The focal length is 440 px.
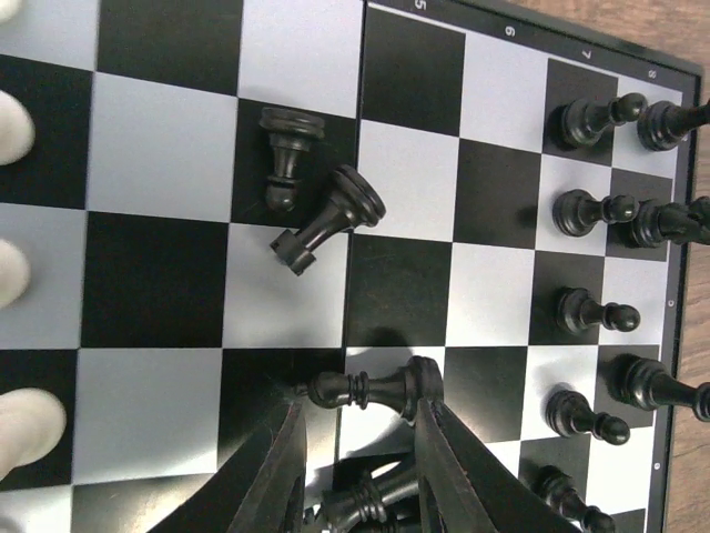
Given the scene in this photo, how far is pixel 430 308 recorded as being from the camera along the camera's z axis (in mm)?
130

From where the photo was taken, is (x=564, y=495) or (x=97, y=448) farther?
(x=564, y=495)

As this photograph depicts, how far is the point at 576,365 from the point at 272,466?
12.3 centimetres

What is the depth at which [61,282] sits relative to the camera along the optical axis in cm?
9.7

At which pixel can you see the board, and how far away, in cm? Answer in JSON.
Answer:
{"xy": [155, 289], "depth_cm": 10.4}

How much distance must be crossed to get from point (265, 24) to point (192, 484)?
0.118m

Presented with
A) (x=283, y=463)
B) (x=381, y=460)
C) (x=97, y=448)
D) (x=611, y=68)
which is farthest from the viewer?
(x=611, y=68)

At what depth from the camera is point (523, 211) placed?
14.0cm

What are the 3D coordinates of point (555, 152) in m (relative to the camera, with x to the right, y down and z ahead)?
(0.065, -0.039, 0.144)

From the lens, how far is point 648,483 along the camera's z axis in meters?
0.166

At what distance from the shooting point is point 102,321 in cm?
10.0

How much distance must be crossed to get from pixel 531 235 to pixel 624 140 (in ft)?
0.176

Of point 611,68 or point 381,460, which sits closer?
point 381,460

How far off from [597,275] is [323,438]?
10.9 centimetres

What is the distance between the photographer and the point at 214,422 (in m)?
0.110

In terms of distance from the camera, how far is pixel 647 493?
0.545ft

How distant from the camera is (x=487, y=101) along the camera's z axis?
134 millimetres

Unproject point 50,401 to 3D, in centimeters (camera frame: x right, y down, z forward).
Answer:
(-6.8, 2.9, 9.4)
